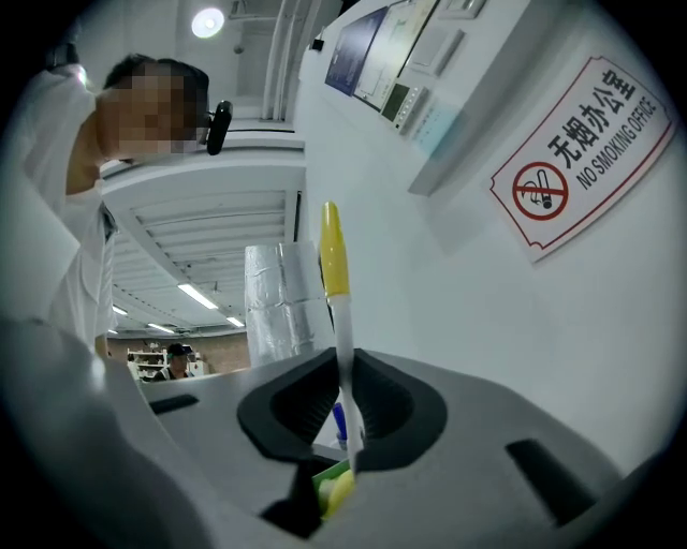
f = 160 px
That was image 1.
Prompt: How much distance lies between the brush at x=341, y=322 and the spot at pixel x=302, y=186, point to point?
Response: approx. 1.44m

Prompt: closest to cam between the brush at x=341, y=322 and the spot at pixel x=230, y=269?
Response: the brush at x=341, y=322

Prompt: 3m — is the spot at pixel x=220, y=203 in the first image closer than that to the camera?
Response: yes

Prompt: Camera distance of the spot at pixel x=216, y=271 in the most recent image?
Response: approx. 2.27m

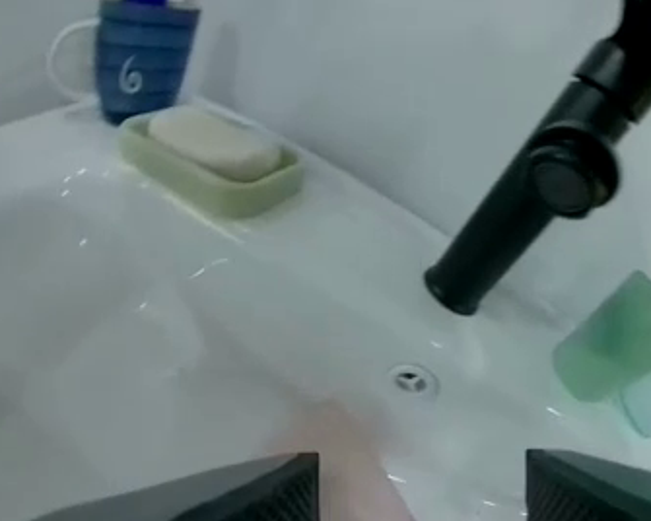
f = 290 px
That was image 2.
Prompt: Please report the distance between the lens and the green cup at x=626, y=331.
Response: approx. 0.12m

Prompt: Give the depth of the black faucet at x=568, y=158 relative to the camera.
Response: approx. 0.11m

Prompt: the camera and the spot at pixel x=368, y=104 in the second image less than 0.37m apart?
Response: yes

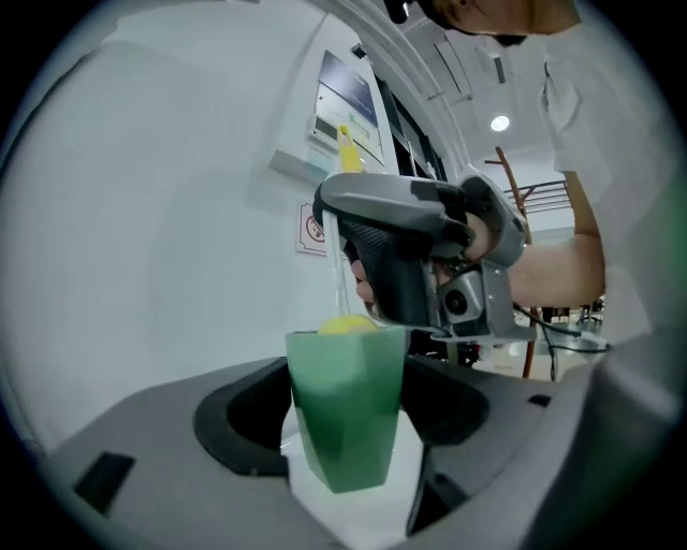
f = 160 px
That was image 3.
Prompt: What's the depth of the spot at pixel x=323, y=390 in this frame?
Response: approx. 0.06m

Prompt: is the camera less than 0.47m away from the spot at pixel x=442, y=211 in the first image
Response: yes

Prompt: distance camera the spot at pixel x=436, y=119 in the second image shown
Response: approx. 0.25m

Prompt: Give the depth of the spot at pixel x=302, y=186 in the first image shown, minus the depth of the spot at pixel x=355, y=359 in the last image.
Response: 1.20m

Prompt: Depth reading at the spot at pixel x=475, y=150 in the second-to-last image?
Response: approx. 0.24m

